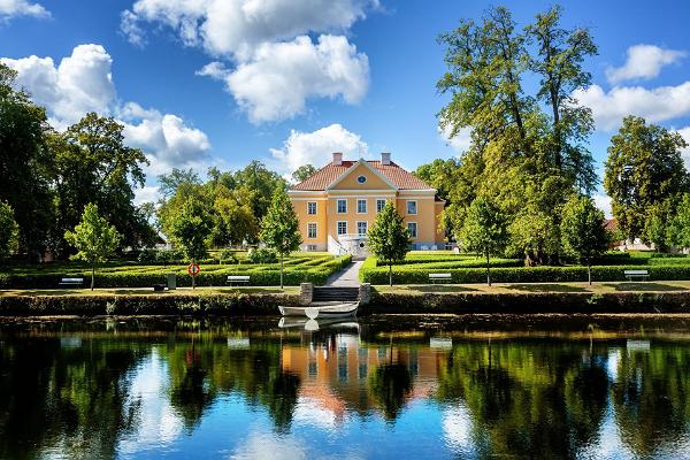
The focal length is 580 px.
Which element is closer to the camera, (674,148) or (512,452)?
(512,452)

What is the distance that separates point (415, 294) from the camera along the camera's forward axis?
26.8 meters

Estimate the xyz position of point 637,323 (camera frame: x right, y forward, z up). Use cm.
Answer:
(1162, 2308, -372)

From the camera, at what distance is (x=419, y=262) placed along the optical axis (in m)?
36.9

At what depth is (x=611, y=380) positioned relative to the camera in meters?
14.0

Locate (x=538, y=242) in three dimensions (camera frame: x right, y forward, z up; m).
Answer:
(10.37, 31.11, -0.65)

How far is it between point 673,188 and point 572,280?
28.4 m

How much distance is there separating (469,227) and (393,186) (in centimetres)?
2890

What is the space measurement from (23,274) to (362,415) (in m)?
28.0

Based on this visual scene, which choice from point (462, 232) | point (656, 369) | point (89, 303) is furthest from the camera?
point (462, 232)

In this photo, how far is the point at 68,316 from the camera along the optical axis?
1061 inches

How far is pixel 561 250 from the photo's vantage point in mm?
31078

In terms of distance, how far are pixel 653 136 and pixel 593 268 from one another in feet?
95.6

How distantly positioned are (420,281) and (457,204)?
442 inches

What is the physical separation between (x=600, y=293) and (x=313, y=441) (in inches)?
795

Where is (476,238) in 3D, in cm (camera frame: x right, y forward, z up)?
(685, 3023, -45)

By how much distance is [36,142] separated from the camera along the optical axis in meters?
41.6

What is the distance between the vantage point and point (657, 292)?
25.9m

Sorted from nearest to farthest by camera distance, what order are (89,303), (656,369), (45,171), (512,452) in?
(512,452)
(656,369)
(89,303)
(45,171)

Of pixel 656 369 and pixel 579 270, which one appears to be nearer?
pixel 656 369

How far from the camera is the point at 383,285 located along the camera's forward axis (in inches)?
1169

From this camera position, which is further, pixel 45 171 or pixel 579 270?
pixel 45 171

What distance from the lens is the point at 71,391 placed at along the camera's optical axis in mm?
13547
